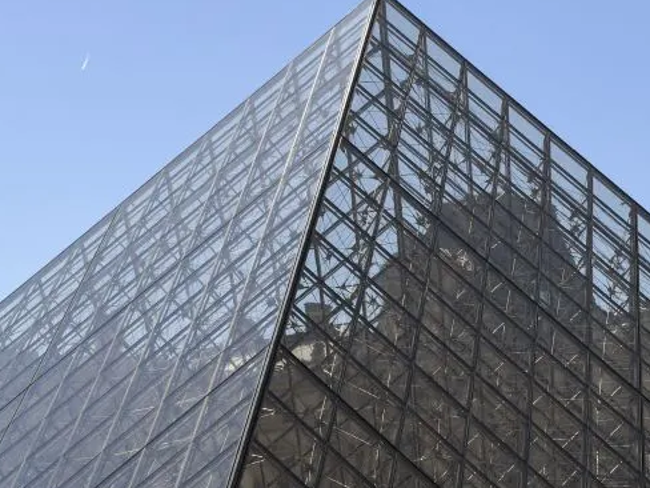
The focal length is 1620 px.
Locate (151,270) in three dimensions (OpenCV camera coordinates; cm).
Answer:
(-235, 35, 2204)

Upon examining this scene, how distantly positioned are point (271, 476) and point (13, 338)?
10.9m

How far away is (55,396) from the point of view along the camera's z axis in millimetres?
19752

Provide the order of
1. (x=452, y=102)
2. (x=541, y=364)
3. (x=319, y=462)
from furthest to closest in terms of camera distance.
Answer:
1. (x=452, y=102)
2. (x=541, y=364)
3. (x=319, y=462)

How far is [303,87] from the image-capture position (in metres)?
24.1

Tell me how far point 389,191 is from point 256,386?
480 cm

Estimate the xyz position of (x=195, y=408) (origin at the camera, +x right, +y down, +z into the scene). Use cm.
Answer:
(-129, 163, 1602)

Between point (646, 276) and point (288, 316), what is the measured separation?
23.4ft

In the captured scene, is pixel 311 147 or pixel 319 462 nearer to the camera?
pixel 319 462

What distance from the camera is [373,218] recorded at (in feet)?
60.9

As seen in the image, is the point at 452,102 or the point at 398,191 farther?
the point at 452,102

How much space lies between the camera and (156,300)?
20.4 m

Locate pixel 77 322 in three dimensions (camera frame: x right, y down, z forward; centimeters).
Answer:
(-339, 107, 2236)

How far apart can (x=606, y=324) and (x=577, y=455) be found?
3022mm

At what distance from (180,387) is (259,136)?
25.1 ft

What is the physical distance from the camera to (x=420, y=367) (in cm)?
1690

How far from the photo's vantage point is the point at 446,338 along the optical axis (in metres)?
17.6

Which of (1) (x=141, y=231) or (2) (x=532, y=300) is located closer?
(2) (x=532, y=300)

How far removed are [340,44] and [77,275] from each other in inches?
211

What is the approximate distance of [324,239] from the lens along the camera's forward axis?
692 inches

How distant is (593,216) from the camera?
22163 millimetres

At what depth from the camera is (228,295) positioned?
18.3 metres

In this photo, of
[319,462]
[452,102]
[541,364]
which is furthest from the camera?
[452,102]
